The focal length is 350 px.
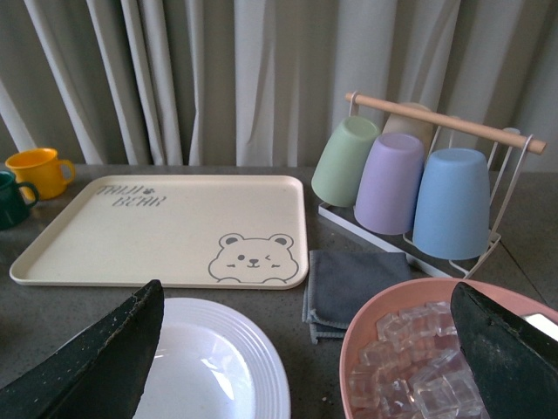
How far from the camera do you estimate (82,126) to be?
0.65m

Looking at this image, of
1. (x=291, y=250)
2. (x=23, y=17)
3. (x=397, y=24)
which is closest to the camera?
(x=291, y=250)

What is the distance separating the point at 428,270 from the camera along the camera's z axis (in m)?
0.43

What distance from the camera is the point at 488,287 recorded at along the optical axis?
0.29 m

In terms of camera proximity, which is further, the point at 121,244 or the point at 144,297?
the point at 121,244

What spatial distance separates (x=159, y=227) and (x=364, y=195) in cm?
30.5

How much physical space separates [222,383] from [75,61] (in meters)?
0.59

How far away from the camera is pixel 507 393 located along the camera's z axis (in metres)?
0.08

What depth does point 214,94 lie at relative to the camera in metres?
0.62

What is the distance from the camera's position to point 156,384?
1.019 ft

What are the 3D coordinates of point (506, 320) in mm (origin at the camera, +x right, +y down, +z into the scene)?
(53, 25, 80)

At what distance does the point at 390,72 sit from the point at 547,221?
340 millimetres

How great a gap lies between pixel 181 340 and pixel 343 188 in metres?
0.26

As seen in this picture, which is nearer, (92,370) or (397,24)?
(92,370)

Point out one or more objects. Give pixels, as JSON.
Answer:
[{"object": "cup rack", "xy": [479, 128]}]

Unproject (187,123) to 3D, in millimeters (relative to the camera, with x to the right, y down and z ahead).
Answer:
(-174, -172, 660)

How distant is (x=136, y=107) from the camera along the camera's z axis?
0.64m

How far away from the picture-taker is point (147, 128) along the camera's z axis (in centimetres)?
66.7
